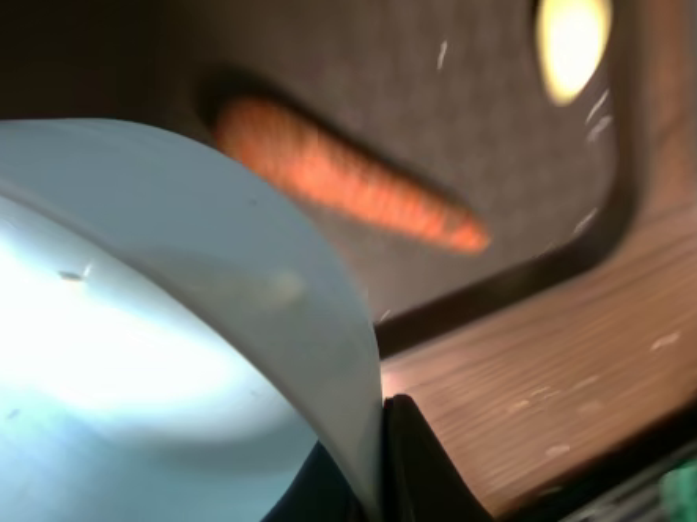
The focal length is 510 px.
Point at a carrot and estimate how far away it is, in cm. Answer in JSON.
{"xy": [276, 143], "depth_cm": 20.2}
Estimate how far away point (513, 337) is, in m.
0.269
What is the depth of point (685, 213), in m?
0.285
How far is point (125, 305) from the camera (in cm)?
11.8
